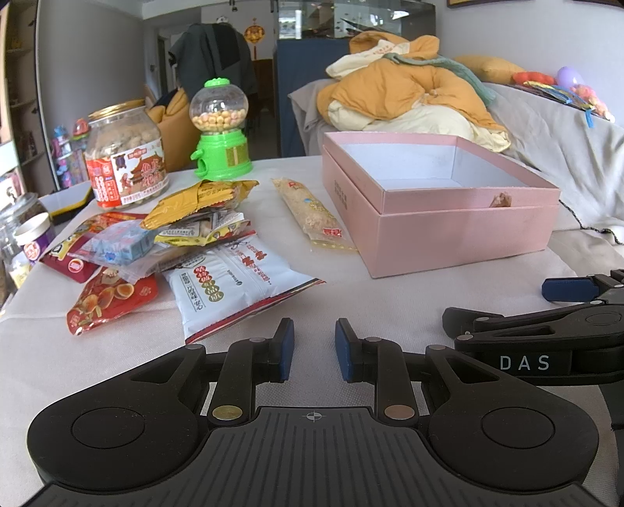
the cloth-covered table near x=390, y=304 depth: 18.9cm.
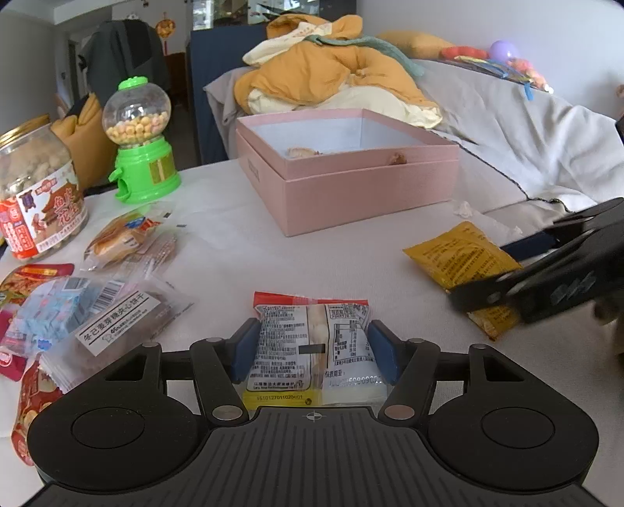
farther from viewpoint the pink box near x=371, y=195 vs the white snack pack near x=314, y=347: The pink box.
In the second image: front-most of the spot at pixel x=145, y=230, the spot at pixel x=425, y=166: The spot at pixel x=145, y=230.
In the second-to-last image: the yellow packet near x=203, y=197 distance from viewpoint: 19.6cm.
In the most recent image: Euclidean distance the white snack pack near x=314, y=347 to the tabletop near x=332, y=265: 9.0cm.
